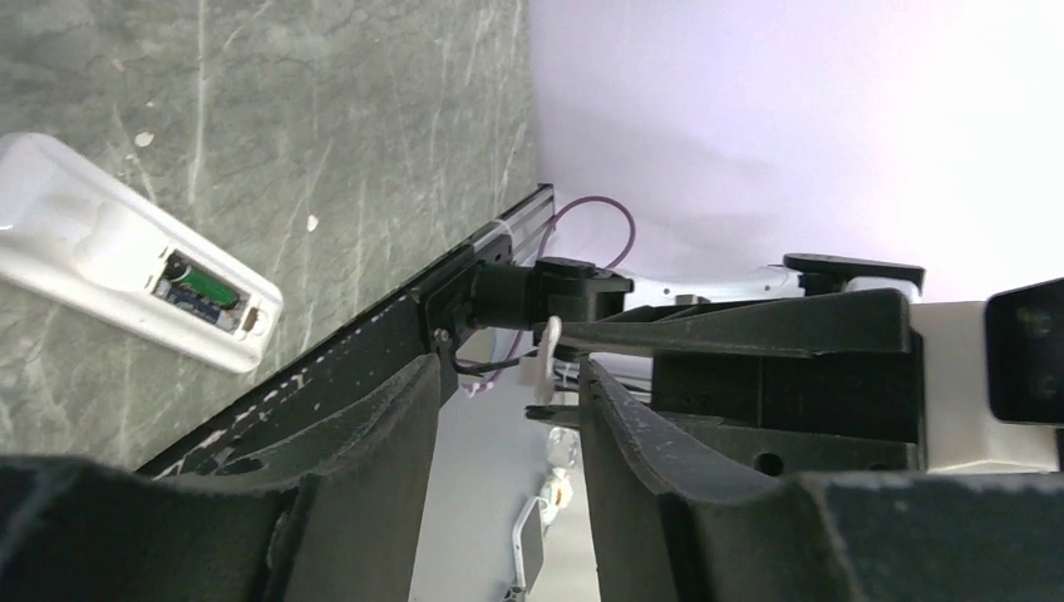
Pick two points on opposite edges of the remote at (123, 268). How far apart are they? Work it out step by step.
Physical span ≈ 4.8 cm
Opposite edges: (102, 320), (150, 203)
Apparent span = sqrt((150 - 102)^2 + (320 - 203)^2) = 126 px
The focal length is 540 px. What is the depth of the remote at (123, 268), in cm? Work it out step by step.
Depth = focal length * physical span / apparent span = 540 * 4.8 / 126 = 20.6 cm
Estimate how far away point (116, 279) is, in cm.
20.1
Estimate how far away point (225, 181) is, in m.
0.265
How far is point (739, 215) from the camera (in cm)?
70.8
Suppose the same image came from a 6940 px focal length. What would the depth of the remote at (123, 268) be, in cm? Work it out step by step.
Depth = focal length * physical span / apparent span = 6940 * 4.8 / 126 = 264.4 cm
